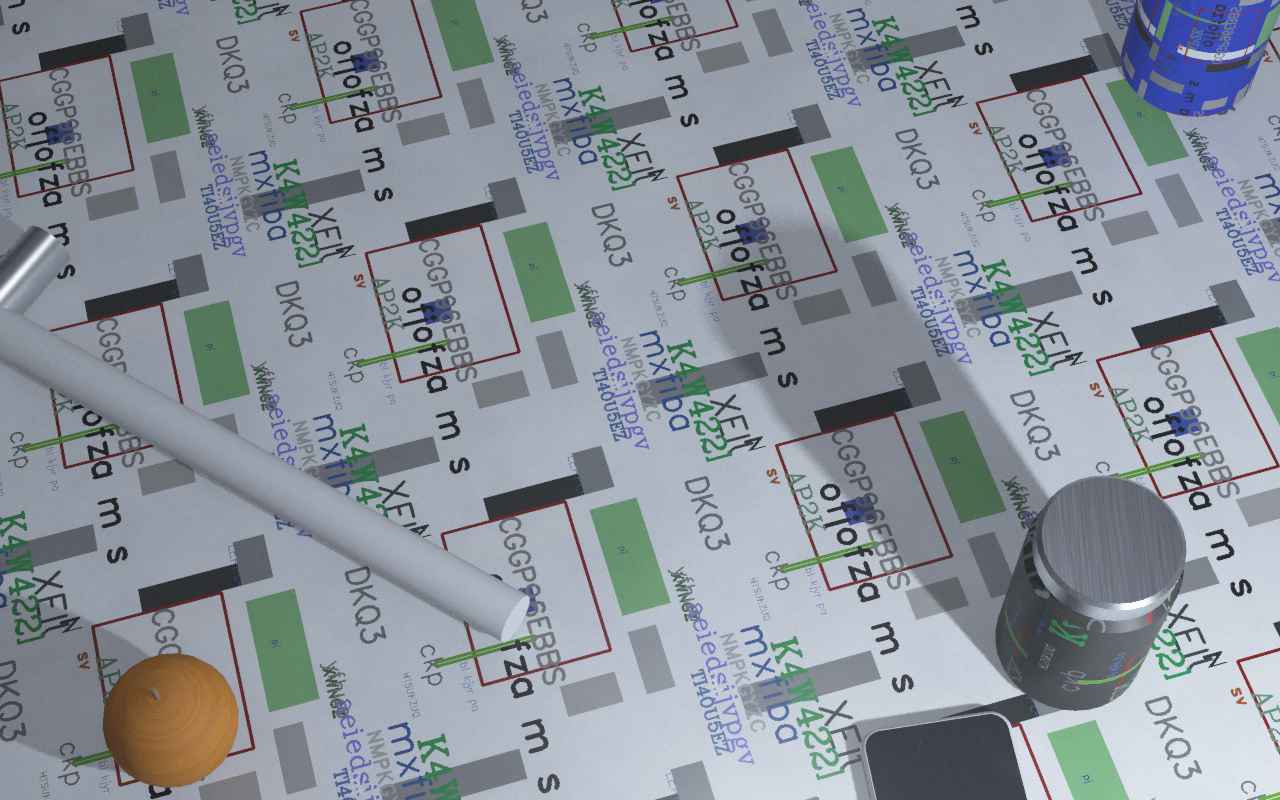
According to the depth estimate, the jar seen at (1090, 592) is 86cm from the camera.
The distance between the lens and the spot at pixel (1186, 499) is 101cm.
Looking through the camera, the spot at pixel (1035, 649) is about 92cm away.
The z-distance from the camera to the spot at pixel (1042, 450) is 103cm.
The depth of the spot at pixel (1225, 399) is 104cm.
